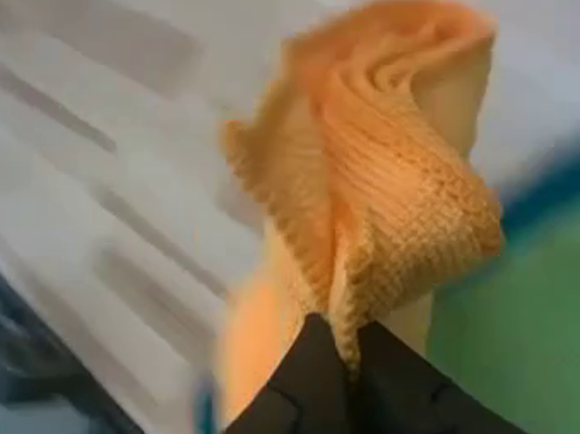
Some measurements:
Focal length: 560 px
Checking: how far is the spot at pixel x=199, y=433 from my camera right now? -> Around 0.320 meters.
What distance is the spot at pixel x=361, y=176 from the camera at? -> Around 0.116 meters.
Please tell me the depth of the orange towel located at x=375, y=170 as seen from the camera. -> Around 0.116 meters.
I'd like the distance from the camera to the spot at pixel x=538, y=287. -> Around 0.242 meters.
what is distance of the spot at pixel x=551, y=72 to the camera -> Around 0.258 meters.
